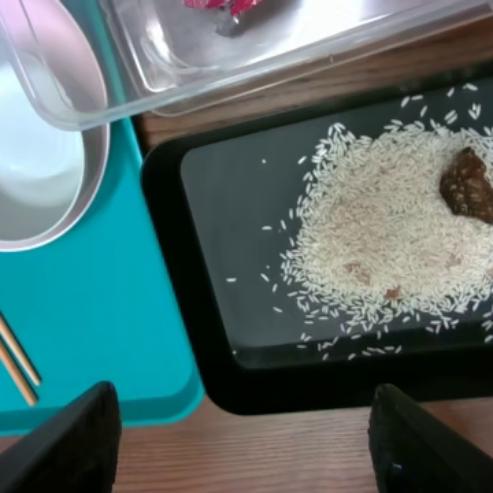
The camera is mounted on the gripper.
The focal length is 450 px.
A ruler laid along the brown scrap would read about 3.8 centimetres.
